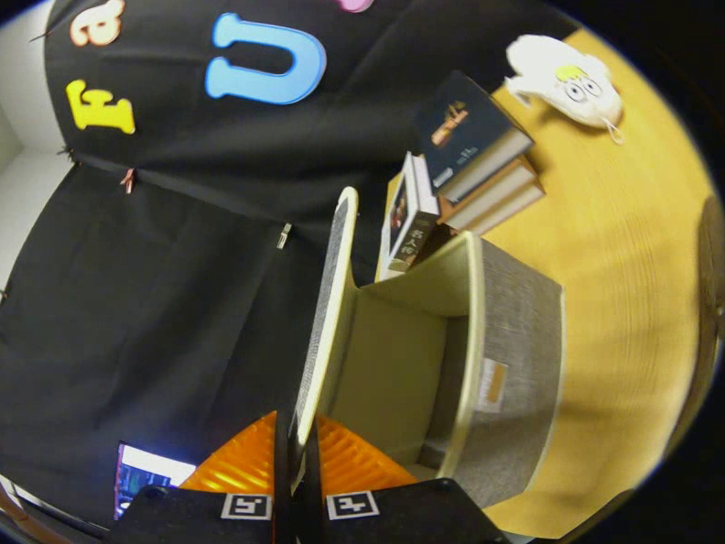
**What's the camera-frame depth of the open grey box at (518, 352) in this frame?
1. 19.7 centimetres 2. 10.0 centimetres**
1

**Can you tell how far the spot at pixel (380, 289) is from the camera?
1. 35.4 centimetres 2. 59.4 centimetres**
1

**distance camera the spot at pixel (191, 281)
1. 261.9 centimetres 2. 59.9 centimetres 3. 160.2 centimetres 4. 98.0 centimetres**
4

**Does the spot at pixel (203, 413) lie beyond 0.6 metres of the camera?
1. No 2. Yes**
2

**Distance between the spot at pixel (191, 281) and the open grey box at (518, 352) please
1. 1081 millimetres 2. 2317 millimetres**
1

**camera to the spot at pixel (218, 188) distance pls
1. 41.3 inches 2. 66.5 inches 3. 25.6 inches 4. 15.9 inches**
1

